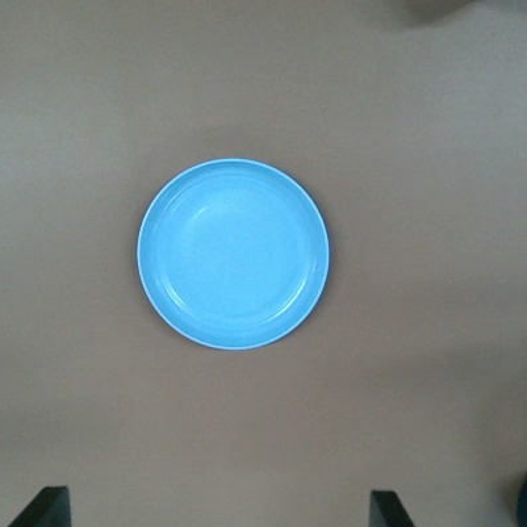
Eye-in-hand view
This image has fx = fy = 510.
Query: teleop here, will the blue plate @ (x=233, y=237) fit between the pads at 0.11m open?
Result: no
Query: From where this photo was taken, how far away is the blue plate @ (x=233, y=237) in metres?
Result: ~0.543m
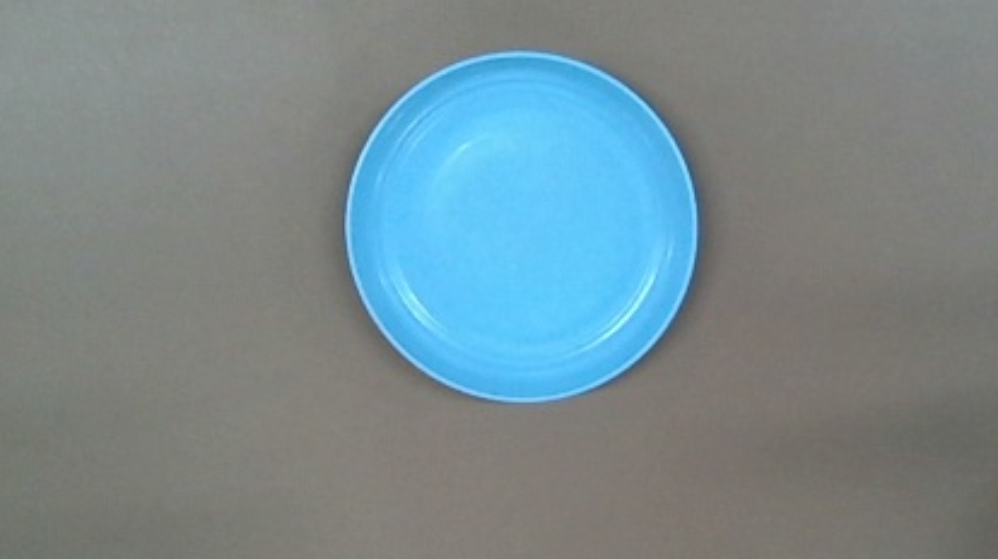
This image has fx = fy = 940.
Query: From where this photo was taken, how far away is the blue plate @ (x=521, y=196) in metres?
Result: ~0.543m
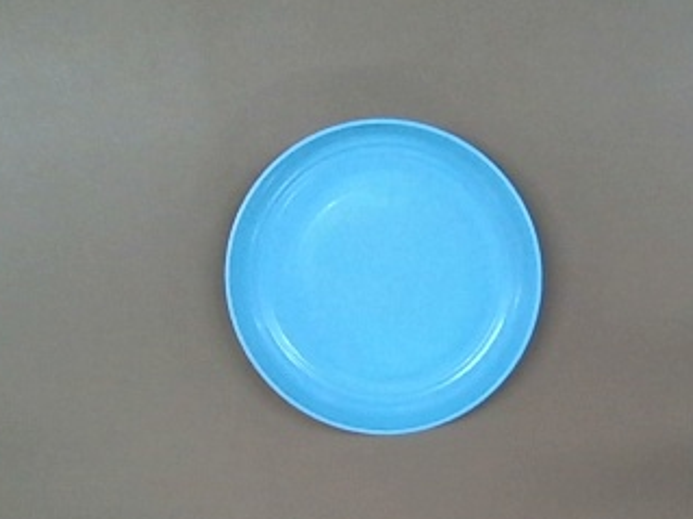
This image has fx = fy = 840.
Query: From where this photo was taken, how far away is the blue plate @ (x=383, y=252) in metres?
Result: ~0.544m
